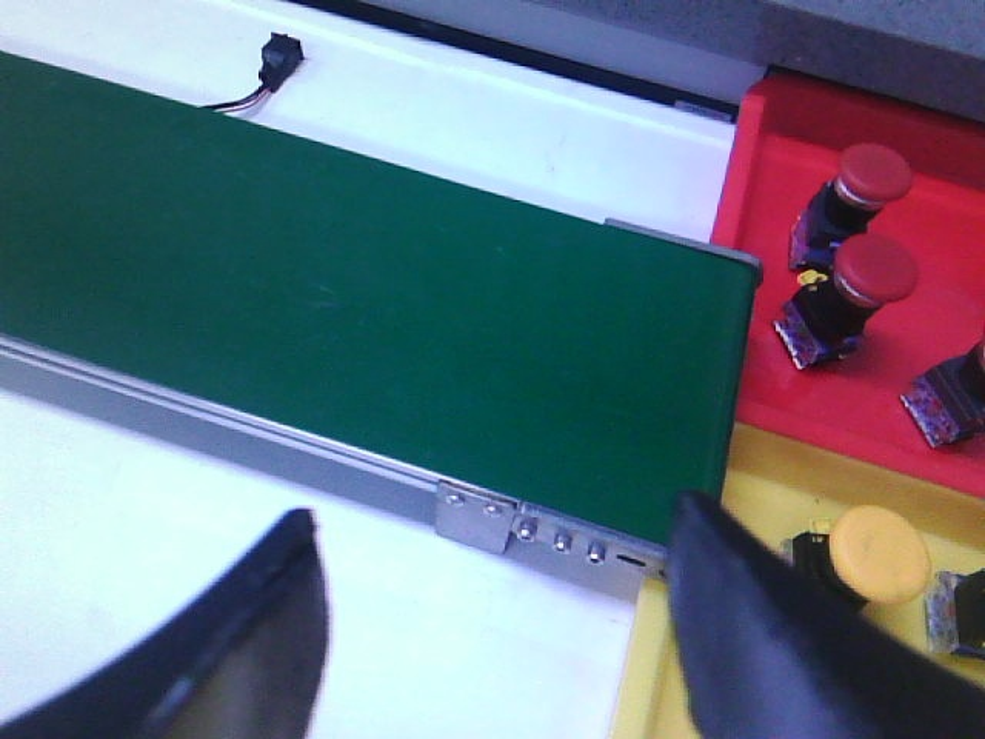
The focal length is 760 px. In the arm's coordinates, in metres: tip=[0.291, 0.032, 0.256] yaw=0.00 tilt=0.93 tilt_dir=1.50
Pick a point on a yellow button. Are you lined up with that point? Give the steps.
Yellow button: at (881, 558)
Spot straight below the gripper: below the picture
Error right in the picture ≈ 0.158 m
Error up in the picture ≈ 0.053 m
Picture right, in the arm's axes = (cos(yaw), sin(yaw)) = (cos(0.00), sin(0.00)) = (1.000, 0.000)
Picture up, in the arm's axes = (-sin(yaw), cos(yaw)) = (0.000, 1.000)
Move = error right × picture right + error up × picture up = 0.158 × (1.000, 0.000) + 0.053 × (0.000, 1.000) = (0.158, 0.053) m
Target = tip + move = (0.291, 0.032) + (0.158, 0.053) = (0.449, 0.085) m
Length of the move = √(0.158² + 0.053²) = 0.167 m
Lined up (within 0.02 m)? 0.167 ≥ 0.02, so no
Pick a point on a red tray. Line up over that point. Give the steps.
Red tray: at (842, 407)
Spot straight below the gripper: below the picture
Error right in the picture ≈ 0.202 m
Error up in the picture ≈ 0.155 m
Picture right, in the arm's axes = (cos(yaw), sin(yaw)) = (cos(0.00), sin(0.00)) = (1.000, 0.000)
Picture up, in the arm's axes = (-sin(yaw), cos(yaw)) = (0.000, 1.000)
Move = error right × picture right + error up × picture up = 0.202 × (1.000, 0.000) + 0.155 × (0.000, 1.000) = (0.202, 0.155) m
Target = tip + move = (0.291, 0.032) + (0.202, 0.155) = (0.493, 0.187) m
Length of the move = √(0.202² + 0.155²) = 0.255 m
Already lined up (within 0.02 m)? 0.255 ≥ 0.02, so no
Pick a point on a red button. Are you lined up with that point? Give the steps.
Red button: at (878, 268)
Spot straight below the gripper: below the picture
Error right in the picture ≈ 0.191 m
Error up in the picture ≈ 0.185 m
Picture right, in the arm's axes = (cos(yaw), sin(yaw)) = (cos(0.00), sin(0.00)) = (1.000, 0.000)
Picture up, in the arm's axes = (-sin(yaw), cos(yaw)) = (0.000, 1.000)
Move = error right × picture right + error up × picture up = 0.191 × (1.000, 0.000) + 0.185 × (0.000, 1.000) = (0.191, 0.185) m
Target = tip + move = (0.291, 0.032) + (0.191, 0.185) = (0.482, 0.217) m
Length of the move = √(0.191² + 0.185²) = 0.266 m
Lined up (within 0.02 m)? 0.266 ≥ 0.02, so no
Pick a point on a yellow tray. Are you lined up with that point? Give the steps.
Yellow tray: at (785, 484)
Spot straight below the gripper: below the picture
Error right in the picture ≈ 0.162 m
Error up in the picture ≈ 0.112 m
Picture right, in the arm's axes = (cos(yaw), sin(yaw)) = (cos(0.00), sin(0.00)) = (1.000, 0.000)
Picture up, in the arm's axes = (-sin(yaw), cos(yaw)) = (0.000, 1.000)
Move = error right × picture right + error up × picture up = 0.162 × (1.000, 0.000) + 0.112 × (0.000, 1.000) = (0.162, 0.112) m
Target = tip + move = (0.291, 0.032) + (0.162, 0.112) = (0.453, 0.144) m
Length of the move = √(0.162² + 0.112²) = 0.197 m
Lined up (within 0.02 m)? 0.197 ≥ 0.02, so no
